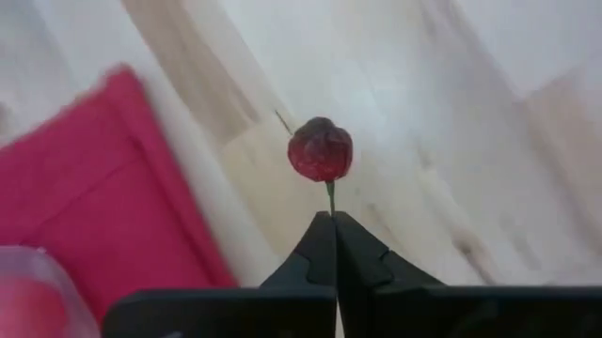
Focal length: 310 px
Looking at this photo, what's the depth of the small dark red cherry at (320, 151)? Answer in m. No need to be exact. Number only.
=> 0.10
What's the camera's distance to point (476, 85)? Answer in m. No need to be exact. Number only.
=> 0.12
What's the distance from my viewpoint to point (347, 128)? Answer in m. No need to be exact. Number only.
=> 0.13
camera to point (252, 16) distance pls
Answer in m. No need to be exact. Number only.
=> 0.14
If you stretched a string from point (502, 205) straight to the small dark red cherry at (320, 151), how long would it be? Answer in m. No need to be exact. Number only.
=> 0.08
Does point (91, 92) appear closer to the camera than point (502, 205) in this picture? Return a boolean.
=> false
